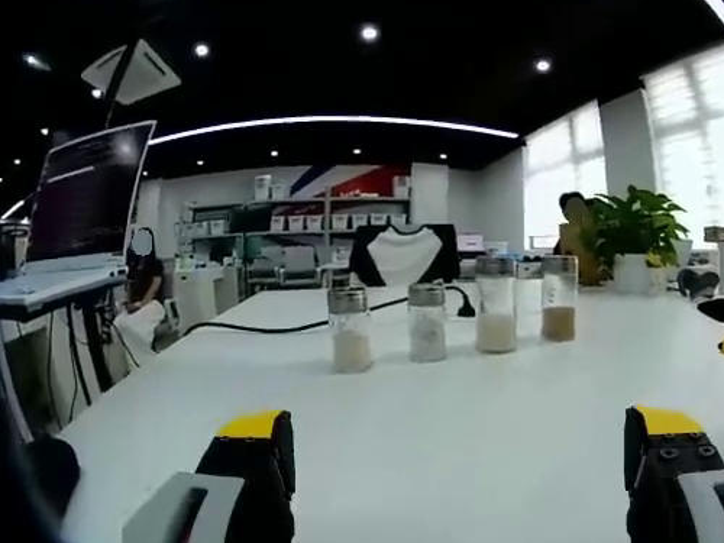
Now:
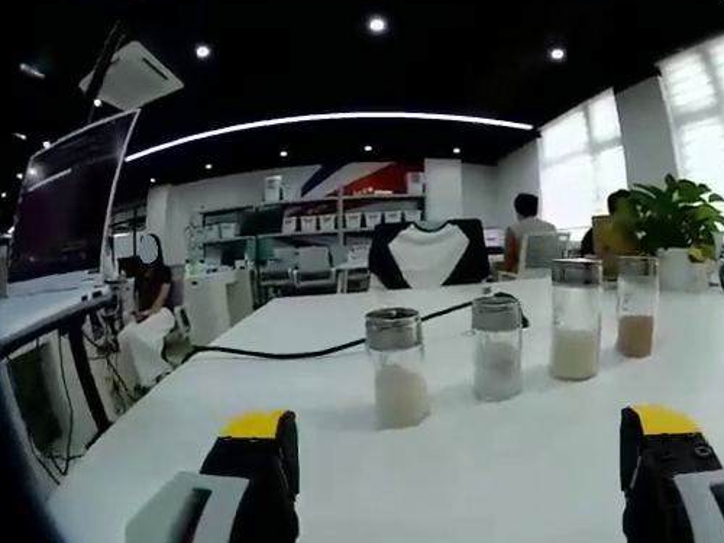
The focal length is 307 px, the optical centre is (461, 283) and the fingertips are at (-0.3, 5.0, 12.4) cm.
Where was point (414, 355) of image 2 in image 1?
[363, 320]
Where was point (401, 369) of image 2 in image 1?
[354, 334]
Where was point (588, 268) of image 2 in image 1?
[503, 262]
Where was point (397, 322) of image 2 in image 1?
[350, 293]
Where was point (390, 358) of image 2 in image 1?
[346, 324]
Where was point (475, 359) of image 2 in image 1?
[411, 332]
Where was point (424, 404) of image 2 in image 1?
[369, 359]
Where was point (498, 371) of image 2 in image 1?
[428, 341]
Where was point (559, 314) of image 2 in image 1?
[484, 301]
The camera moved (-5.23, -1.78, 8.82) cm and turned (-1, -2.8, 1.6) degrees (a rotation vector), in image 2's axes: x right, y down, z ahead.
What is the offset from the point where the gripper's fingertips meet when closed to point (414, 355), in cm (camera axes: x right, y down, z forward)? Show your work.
Match in image 1: (363, 320)
Lens distortion: small
Without the rotation = (363, 320) rotated by (1, 2.8, -1.6) degrees = (380, 317)
Disparity in y = 317 - 355 = -38 px
Pixels from centre = 317 - 283 = 34 px
Depth = (focal length × move down - pixels from centre × move ahead) / disparity = (307 × (-1.78) - 34 × 8.82) / (-38) = (-546.46 - 299.88) / (-38) = -846.34 / (-38) = 22.3 cm
Right of the camera ≈ -3.6 cm
Down from the camera ≈ 5.3 cm
Offset = (right, down, depth) - fingertips = (-3.6, 5.3, 22.3) - (-0.3, 5.0, 12.4) = (-3.3, 0.3, 9.9) cm
Between the fingers? no
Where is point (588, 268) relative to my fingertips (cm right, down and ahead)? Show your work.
Match in image 1: (503, 262)
Lens distortion: too large to triangulate
Estimated depth ≈ 27.8 cm
Right of the camera ≈ 12.2 cm
Down from the camera ≈ -1.5 cm
Offset = (right, down, depth) - fingertips = (12.2, -1.5, 27.8) - (-0.3, 5.0, 12.4) = (12.5, -6.5, 15.4) cm
Between the fingers? no
